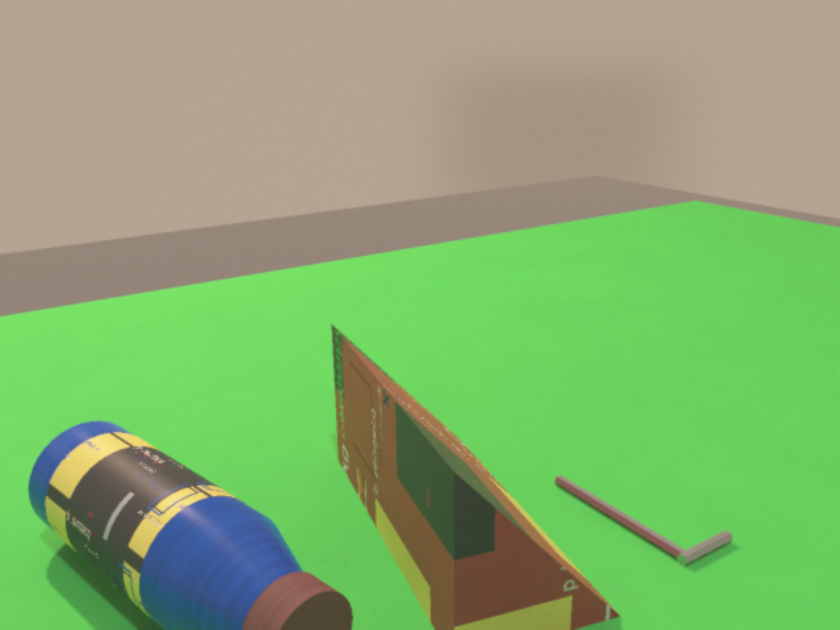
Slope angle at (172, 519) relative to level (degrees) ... 23 degrees
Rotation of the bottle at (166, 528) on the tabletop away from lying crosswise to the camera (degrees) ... 43 degrees
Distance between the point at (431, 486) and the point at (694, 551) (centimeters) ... 11.1 cm
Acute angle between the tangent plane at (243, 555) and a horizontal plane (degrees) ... 20 degrees
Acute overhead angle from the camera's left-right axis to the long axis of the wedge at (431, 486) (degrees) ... 70 degrees
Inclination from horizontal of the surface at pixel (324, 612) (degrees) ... 90 degrees
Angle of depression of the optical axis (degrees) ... 19 degrees
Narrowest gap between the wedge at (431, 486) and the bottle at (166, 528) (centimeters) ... 3.0 cm
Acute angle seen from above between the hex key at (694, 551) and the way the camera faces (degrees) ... 33 degrees
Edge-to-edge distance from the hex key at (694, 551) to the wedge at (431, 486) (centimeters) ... 2.1 cm
